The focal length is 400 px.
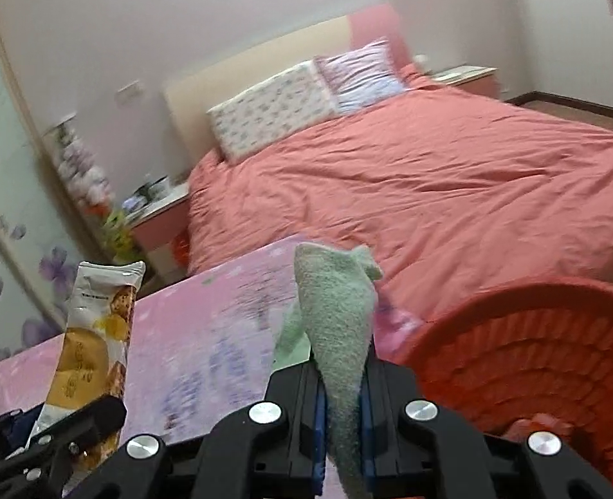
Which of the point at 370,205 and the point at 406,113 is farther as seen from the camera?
the point at 406,113

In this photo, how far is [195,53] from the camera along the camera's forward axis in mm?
2095

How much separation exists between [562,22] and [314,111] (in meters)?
1.86

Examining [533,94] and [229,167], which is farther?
[533,94]

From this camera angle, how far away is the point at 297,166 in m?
1.66

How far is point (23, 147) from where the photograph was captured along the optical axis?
1.86 m

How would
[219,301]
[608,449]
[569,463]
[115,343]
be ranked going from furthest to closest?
1. [219,301]
2. [608,449]
3. [115,343]
4. [569,463]

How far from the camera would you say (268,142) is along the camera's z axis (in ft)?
6.79

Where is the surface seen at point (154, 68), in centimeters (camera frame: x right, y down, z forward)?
(-93.0, -106.2, 207.8)

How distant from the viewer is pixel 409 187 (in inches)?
45.53

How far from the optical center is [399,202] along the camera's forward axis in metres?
1.10

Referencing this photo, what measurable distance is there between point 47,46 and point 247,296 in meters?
2.44

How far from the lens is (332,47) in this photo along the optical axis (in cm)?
215.9

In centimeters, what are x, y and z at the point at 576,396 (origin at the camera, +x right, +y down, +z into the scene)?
(30.5, 17.3, 35.6)

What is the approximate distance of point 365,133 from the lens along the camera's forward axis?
1751mm

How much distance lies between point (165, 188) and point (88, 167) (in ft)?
1.67

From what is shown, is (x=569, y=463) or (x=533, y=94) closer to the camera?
(x=569, y=463)

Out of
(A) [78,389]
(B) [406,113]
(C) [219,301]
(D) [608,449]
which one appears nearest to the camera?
(A) [78,389]

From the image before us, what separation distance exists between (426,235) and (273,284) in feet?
1.79

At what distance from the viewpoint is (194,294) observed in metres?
0.54

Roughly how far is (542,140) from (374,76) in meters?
1.29

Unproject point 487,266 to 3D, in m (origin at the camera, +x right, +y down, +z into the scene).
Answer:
(0.358, 0.035, 0.733)

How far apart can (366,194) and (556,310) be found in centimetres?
92.5
